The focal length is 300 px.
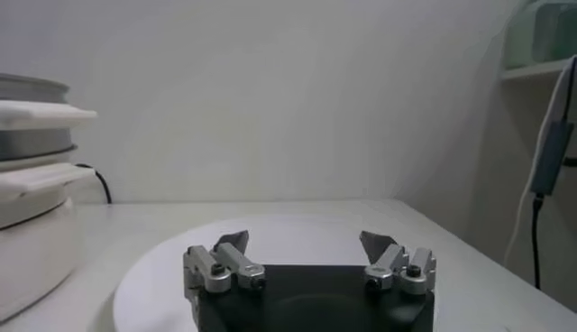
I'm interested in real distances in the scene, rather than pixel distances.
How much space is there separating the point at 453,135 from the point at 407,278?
0.603 m

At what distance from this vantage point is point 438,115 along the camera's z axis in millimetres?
640

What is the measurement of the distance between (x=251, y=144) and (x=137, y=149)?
9.26 inches

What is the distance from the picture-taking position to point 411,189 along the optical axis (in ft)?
2.198

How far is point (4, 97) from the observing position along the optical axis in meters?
0.252

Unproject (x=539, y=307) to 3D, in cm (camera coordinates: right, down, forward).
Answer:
(24.9, 14.0, 29.4)

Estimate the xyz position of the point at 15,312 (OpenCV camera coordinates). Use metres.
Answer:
(-0.255, 0.134, 0.272)

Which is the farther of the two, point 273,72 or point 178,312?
point 273,72

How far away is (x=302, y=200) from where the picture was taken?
651 mm

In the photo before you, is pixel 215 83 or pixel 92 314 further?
pixel 215 83

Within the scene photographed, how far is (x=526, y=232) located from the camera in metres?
0.670

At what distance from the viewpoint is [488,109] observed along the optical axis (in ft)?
2.123

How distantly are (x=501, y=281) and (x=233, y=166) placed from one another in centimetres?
48.5

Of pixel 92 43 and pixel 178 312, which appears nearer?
pixel 178 312

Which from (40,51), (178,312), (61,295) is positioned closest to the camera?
(178,312)

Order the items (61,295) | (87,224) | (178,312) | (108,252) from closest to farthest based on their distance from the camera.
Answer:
(178,312), (61,295), (108,252), (87,224)

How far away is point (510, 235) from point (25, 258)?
2.971 feet

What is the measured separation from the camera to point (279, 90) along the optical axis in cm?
60.3

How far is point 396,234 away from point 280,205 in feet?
0.789

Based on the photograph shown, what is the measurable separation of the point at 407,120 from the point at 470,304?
0.421 metres

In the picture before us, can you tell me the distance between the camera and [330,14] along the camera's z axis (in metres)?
0.582

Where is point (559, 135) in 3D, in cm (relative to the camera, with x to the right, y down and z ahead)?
(42.8, -5.0, 46.9)

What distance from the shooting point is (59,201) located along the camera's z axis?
32.1cm
